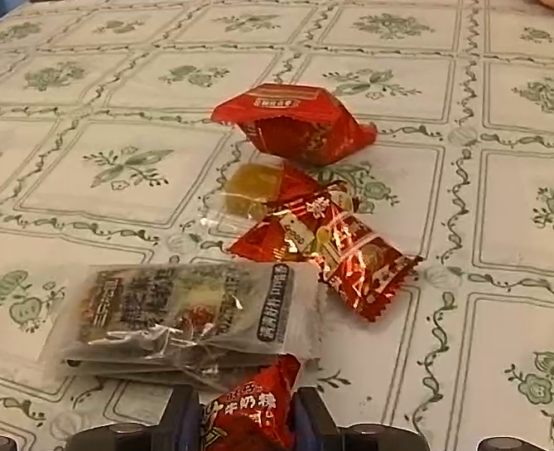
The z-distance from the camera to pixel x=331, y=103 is 0.239 metres.
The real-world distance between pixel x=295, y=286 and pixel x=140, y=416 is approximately 0.062 metres.
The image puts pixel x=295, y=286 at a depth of 0.191 metres.
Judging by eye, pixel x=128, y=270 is 0.199 metres from the camera.
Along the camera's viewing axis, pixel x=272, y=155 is 0.279 metres out.
